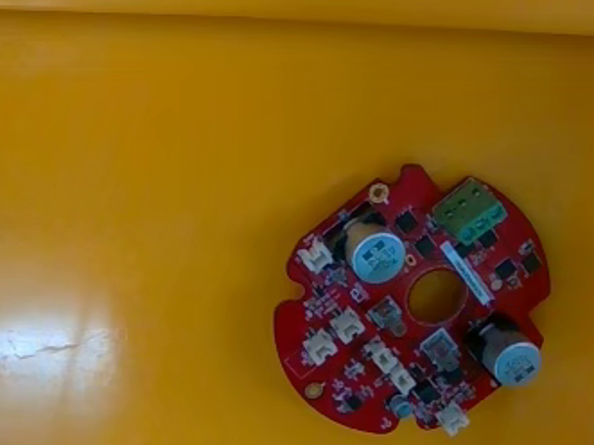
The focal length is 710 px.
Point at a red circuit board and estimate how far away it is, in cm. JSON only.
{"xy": [510, 268], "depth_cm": 22.5}
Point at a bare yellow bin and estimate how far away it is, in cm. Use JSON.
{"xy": [4, 92], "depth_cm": 20.2}
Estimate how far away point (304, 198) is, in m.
0.217
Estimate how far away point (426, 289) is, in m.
0.227
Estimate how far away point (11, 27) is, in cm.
19.4
